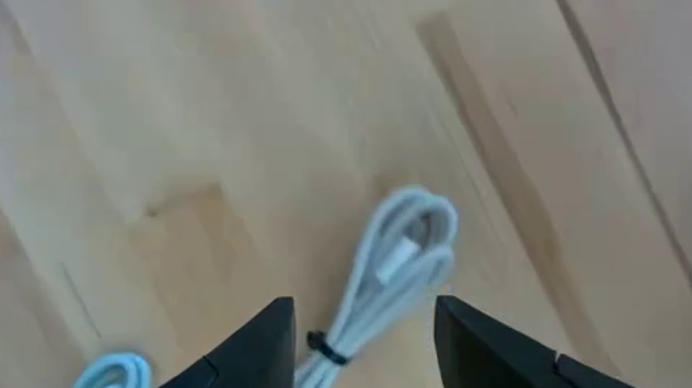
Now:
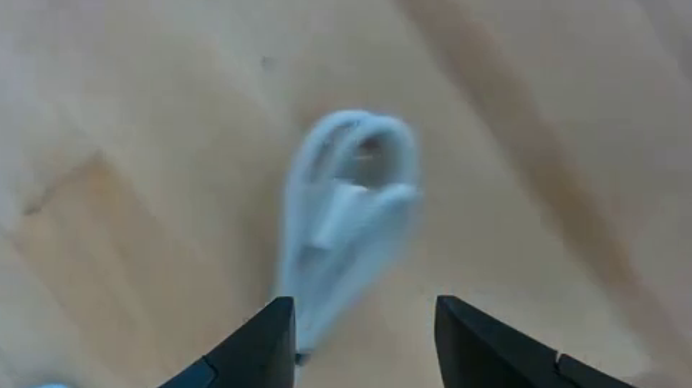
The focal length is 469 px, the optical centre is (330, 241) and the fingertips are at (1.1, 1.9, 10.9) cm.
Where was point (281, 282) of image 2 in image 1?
[345, 303]
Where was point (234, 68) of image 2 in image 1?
[334, 141]
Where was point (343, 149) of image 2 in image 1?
[408, 216]
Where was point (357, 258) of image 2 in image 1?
[403, 295]
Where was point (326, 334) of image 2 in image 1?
[365, 347]
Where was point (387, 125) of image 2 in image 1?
[441, 203]
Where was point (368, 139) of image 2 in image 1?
[427, 212]
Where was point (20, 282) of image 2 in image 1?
[127, 267]
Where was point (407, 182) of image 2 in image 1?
[449, 246]
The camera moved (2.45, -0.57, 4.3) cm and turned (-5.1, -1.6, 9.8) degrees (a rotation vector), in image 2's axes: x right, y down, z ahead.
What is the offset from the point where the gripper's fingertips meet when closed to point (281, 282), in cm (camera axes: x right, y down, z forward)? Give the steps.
In image 1: (345, 303)
Lens distortion: small
Without the rotation = (345, 303) rotated by (5.1, 1.6, -9.8) degrees = (365, 257)
Disparity in x = 365 − 281 = 84 px
Pixels from centre = 365 − 330 = 35 px
Depth = (focal length × move right − pixels from centre × move ahead) / disparity = (469 × 2.45 − 35 × 4.3) / 84 = (1149.05 − 150.5) / 84 = 998.55 / 84 = 11.9 cm
Right of the camera = (x − centre x) × depth / focal length = (281 − 330) × 11.9 / 469 = -1.2 cm
Down from the camera = (y − centre y) × depth / focal length = (282 − 241) × 11.9 / 469 = 1.0 cm
From the fingertips = (right, down, depth) − fingertips = (-1.2, 1.0, 11.9) − (1.1, 1.9, 10.9) = (-2.3, -0.9, 1.0) cm
Between the fingers? maybe
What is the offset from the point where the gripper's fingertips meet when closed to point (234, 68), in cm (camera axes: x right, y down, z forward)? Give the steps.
In image 1: (334, 141)
Lens distortion: small
Without the rotation = (334, 141) rotated by (5.1, 1.6, -9.8) degrees = (326, 96)
Disparity in x = 326 − 234 = 92 px
Pixels from centre = 326 − 330 = -4 px
Depth = (focal length × move right − pixels from centre × move ahead) / disparity = (469 × 2.45 − (-4) × 4.3) / 92 = (1149.05 − (-17.2)) / 92 = 1166.25 / 92 = 12.7 cm
Right of the camera = (x − centre x) × depth / focal length = (234 − 330) × 12.7 / 469 = -2.6 cm
Down from the camera = (y − centre y) × depth / focal length = (68 − 241) × 12.7 / 469 = -4.7 cm
From the fingertips = (right, down, depth) − fingertips = (-2.6, -4.7, 12.7) − (1.1, 1.9, 10.9) = (-3.7, -6.6, 1.8) cm
Between the fingers? no
